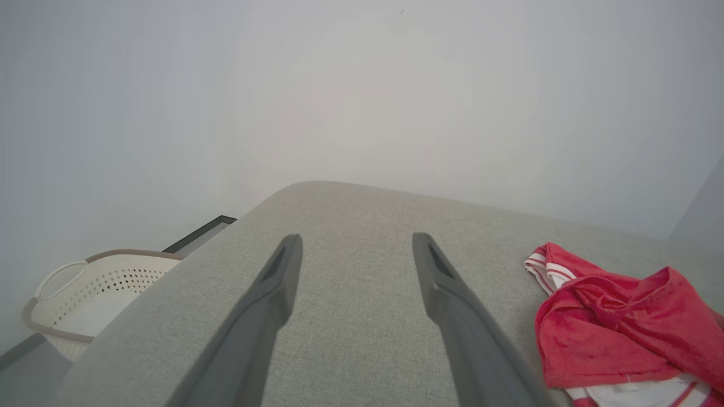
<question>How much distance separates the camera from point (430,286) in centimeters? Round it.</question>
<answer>around 8 cm</answer>
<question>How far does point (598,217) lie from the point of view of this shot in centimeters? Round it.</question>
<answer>around 71 cm</answer>
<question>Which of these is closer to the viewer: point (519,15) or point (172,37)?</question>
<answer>point (519,15)</answer>
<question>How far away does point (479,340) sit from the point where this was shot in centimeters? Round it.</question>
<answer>around 6 cm</answer>
